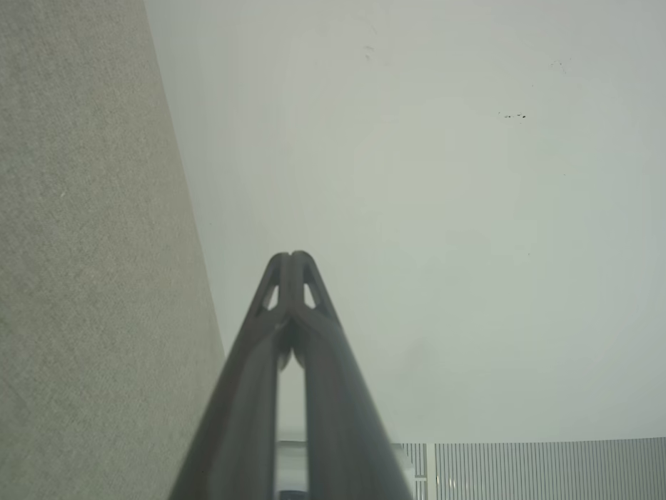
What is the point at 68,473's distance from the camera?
0.634ft

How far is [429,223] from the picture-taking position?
721 millimetres

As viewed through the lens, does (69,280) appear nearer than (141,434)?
Yes

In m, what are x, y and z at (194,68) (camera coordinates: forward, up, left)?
(0.511, 0.280, 0.213)

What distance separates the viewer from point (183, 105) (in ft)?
1.778

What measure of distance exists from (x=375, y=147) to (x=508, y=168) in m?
0.254

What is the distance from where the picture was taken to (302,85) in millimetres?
541

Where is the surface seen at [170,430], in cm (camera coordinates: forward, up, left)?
(33.0, -17.5, 15.7)

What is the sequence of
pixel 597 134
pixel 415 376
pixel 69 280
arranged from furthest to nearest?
1. pixel 415 376
2. pixel 597 134
3. pixel 69 280

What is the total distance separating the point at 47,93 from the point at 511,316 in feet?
3.221

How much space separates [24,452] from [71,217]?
126 millimetres

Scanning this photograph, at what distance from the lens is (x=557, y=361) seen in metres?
0.998

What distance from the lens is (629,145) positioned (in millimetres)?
641

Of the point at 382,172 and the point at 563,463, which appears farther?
the point at 563,463

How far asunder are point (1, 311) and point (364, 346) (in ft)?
2.823

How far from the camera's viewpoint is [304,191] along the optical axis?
2.155 ft

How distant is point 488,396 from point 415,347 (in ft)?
0.947

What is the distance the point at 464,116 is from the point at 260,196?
0.384m

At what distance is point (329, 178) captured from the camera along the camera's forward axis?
644mm

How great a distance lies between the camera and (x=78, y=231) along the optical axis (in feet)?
0.644

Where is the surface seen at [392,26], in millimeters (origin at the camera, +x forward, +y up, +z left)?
(500, 326, -86)

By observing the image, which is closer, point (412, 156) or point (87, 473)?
point (87, 473)

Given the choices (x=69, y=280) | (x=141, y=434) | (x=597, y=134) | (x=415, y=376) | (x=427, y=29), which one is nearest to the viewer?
(x=69, y=280)
